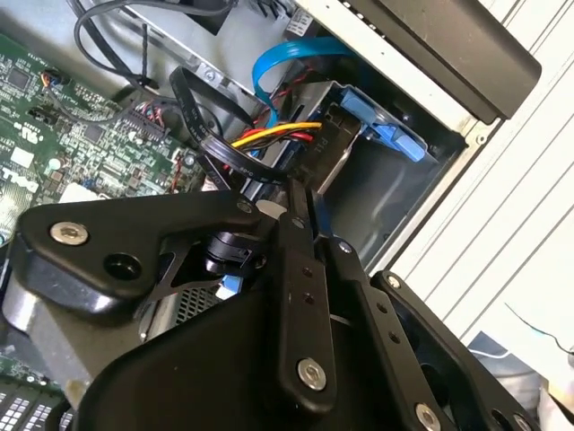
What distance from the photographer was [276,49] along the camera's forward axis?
0.490 ft

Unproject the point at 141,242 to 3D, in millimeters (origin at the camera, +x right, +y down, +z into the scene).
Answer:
(-32, 6, 77)

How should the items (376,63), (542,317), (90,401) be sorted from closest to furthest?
(90,401) → (376,63) → (542,317)

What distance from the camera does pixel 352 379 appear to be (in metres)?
0.075

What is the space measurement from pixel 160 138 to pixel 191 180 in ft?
0.133

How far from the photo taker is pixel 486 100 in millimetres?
153

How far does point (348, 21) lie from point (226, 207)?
88 millimetres

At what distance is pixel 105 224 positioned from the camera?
7.6 cm

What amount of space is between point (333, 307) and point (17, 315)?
0.075 meters

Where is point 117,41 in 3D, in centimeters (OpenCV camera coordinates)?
(-12.8, -13.1, 26.6)

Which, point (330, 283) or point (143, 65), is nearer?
point (330, 283)

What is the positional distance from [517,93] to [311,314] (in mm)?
144

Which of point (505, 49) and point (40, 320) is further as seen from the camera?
point (505, 49)

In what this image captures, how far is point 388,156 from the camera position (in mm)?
230

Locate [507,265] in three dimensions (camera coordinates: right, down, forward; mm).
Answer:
(257, 59, 409)

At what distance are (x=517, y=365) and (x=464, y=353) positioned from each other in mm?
772

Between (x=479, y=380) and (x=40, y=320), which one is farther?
(x=479, y=380)

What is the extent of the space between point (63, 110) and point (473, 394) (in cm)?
30.4

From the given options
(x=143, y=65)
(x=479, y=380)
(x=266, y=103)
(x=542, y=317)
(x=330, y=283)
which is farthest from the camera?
(x=542, y=317)

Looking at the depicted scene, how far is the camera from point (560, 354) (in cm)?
61.7

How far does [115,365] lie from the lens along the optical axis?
0.057 meters

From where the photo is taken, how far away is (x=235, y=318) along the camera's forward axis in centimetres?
7.7

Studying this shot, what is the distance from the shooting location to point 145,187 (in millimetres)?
293
